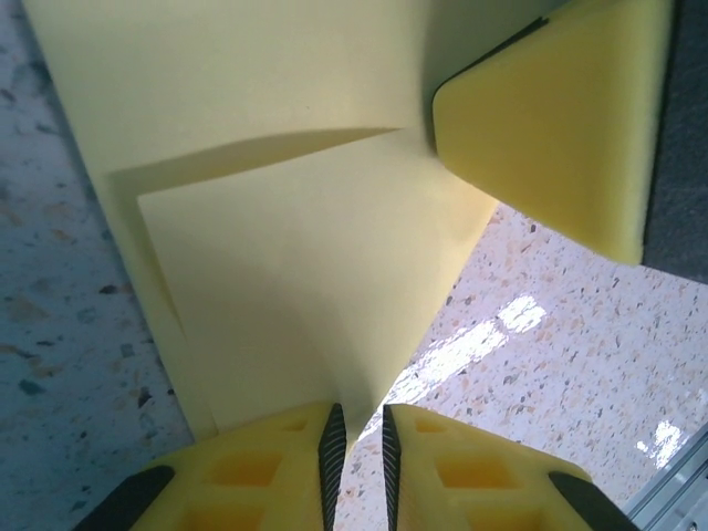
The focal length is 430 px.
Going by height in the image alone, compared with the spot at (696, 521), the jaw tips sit higher.
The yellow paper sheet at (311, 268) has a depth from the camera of 0.078 m.
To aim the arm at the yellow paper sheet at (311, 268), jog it 0.009 m to the left and 0.037 m up.
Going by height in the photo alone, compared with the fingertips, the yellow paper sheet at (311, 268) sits higher.
